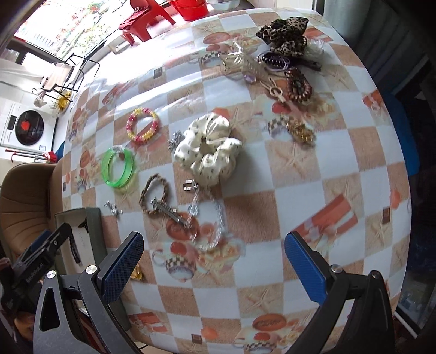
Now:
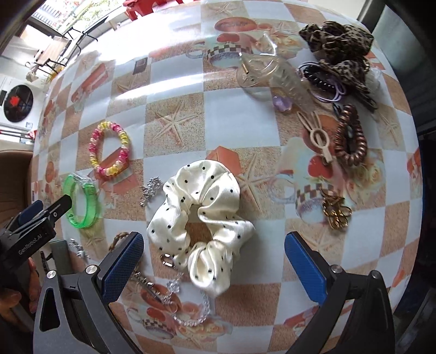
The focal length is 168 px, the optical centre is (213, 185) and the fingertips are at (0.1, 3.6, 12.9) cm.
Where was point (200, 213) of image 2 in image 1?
[207, 140]
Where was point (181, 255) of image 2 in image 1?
[197, 163]
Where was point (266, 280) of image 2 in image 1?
[262, 188]
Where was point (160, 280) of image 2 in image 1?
[183, 207]
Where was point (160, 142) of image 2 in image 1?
[179, 113]
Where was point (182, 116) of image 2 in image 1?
[191, 96]
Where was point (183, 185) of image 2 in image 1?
[196, 128]
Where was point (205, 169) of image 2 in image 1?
[208, 118]
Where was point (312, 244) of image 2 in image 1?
[289, 156]
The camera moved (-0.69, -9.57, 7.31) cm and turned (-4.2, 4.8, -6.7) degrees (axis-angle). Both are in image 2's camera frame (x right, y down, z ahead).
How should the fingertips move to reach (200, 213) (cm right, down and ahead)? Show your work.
Same point in image 1: (207, 140)
Lens distortion: small
Without the rotation = (207, 140) rotated by (4.2, -4.8, 6.7) degrees = (199, 125)
Shift in y = 125 - 213 = -88 px
Pixels from centre = 125 - 185 = -60 px
Depth = (focal length * move down - pixels from centre * move ahead) / shift = (168 * (-9.57) - (-60) * 7.31) / (-88) = (-1607.76 - (-438.6)) / (-88) = -1169.16 / (-88) = 13.3 cm
Right of the camera = (x - centre x) * depth / focal length = (200 - 213) * 13.3 / 168 = -1.0 cm
Down from the camera = (y - centre y) * depth / focal length = (213 - 185) * 13.3 / 168 = 2.2 cm
From the fingertips = (right, down, depth) - fingertips = (-1.0, 2.2, 13.3) - (0.1, 3.6, 12.9) = (-1.1, -1.4, 0.4) cm
Between the fingers? maybe
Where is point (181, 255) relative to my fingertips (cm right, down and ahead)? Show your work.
Same point in image 1: (197, 163)
Lens distortion: small
Without the rotation = (197, 163) rotated by (4.2, -4.8, 6.7) degrees = (186, 147)
Shift in y = 147 - 255 = -108 px
Pixels from centre = 147 - 185 = -38 px
Depth = (focal length * move down - pixels from centre * move ahead) / shift = (168 * (-9.57) - (-38) * 7.31) / (-108) = (-1607.76 - (-277.78)) / (-108) = -1329.98 / (-108) = 12.3 cm
Right of the camera ≈ -2.5 cm
Down from the camera ≈ 5.5 cm
From the fingertips = (right, down, depth) - fingertips = (-2.5, 5.5, 12.3) - (0.1, 3.6, 12.9) = (-2.6, 1.9, -0.6) cm
Between the fingers? maybe
